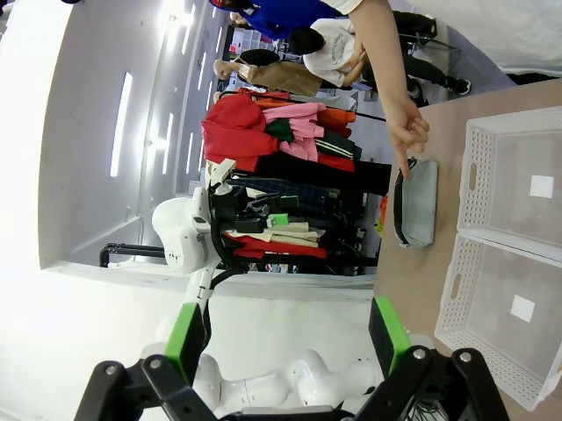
[request] How far does the pouch at pixel [417, 203] lie from the point of view of this shot? Reply in plain English.
[reply] About 2.4 ft from the camera.
[request] Give me the direct distance from the point at [54, 57] to the pouch at pixel [417, 203]. Reply in plain English.
[reply] approx 6.9 ft
[request] Depth estimate for the point at [347, 135], please. Reply in plain English.
[reply] It's 6.6 ft away.
[request] Measure the point at [421, 216] to the point at [171, 124], straight line. Reply in plain English.
[reply] About 15.5 ft apart.
[request] How far is the point at [46, 257] from me, looking through this camera? Reply in plain English.
[reply] The depth is 5.6 ft.
[request] I'm trying to figure out if the point at [171, 124] or the point at [81, 195] is closer to the camera. Which? Reply in plain English.
[reply] The point at [81, 195] is the nearer one.
[request] Estimate how far from the lens the point at [301, 281] is. Reply in plain English.
[reply] Roughly 7.4 ft from the viewpoint.
